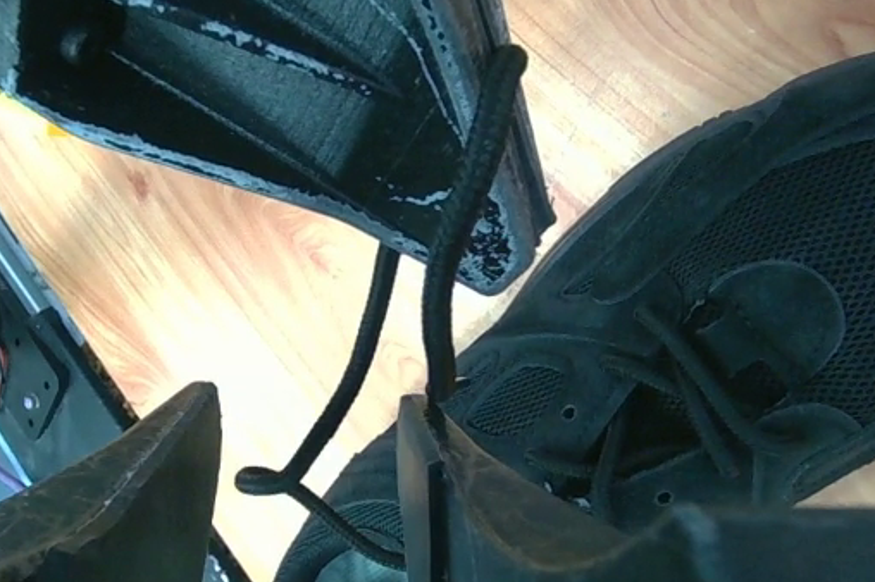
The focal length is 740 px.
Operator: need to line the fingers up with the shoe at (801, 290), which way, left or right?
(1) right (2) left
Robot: (1)
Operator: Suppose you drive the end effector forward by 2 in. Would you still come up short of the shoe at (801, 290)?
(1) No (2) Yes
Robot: (1)
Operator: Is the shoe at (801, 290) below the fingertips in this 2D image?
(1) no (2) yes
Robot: (1)
